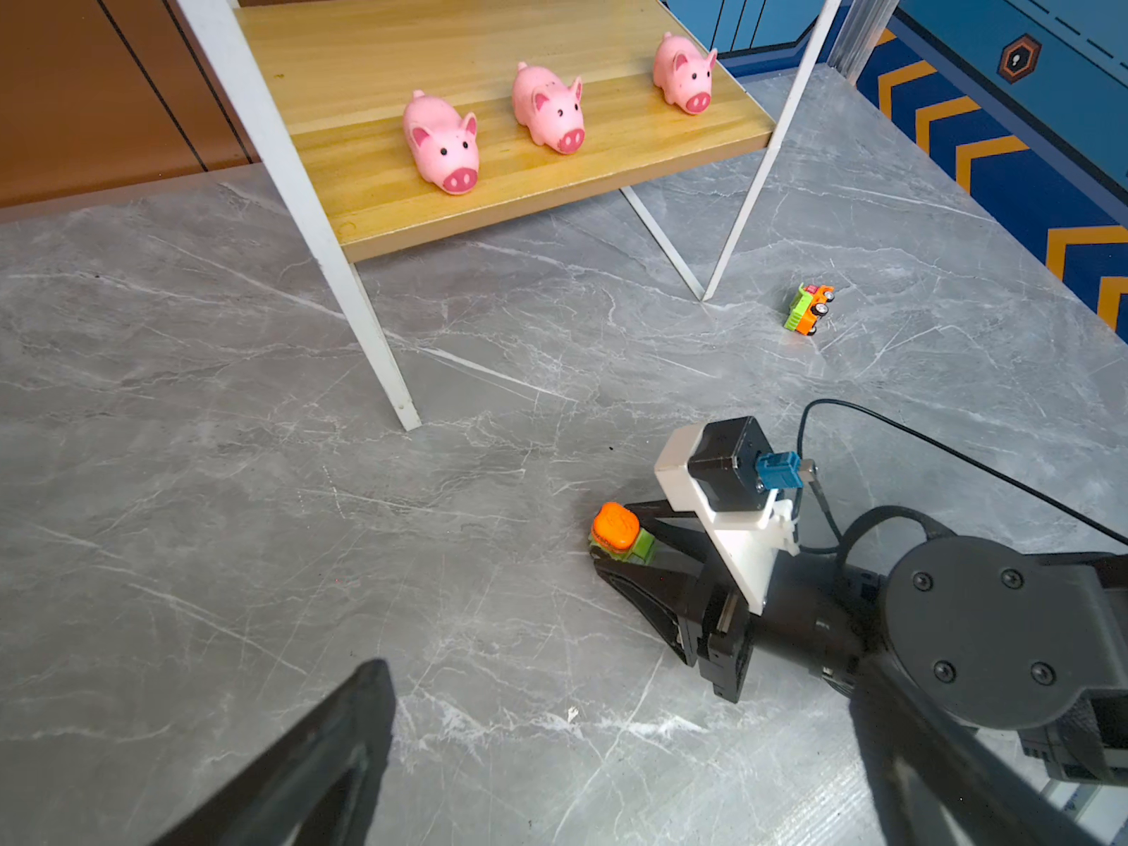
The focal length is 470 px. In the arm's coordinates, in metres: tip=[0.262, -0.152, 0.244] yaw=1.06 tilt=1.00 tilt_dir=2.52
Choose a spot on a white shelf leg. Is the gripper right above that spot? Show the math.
White shelf leg: pixel (261, 107)
Where the gripper would land: (560, 703)
Gap right in the picture ≈ -0.124 m
Gap up in the picture ≈ 0.163 m
Picture right, in the arm's axes = (cos(yaw), sin(yaw)) = (cos(1.06), sin(1.06)) = (0.489, 0.872)
Picture up, in the arm's axes = (-sin(yaw), cos(yaw)) = (-0.872, 0.489)
Move = gap right * picture right + gap up * picture up = -0.124 * (0.489, 0.872) + 0.163 * (-0.872, 0.489) = (-0.203, -0.028) m
Target = tip + move = (0.262, -0.152) + (-0.203, -0.028) = (0.059, -0.180) m
Length of the move = sqrt((-0.203)^2 + (-0.028)^2) = 0.205 m
Lined up (within 0.02 m)? 0.205 >= 0.02, so no
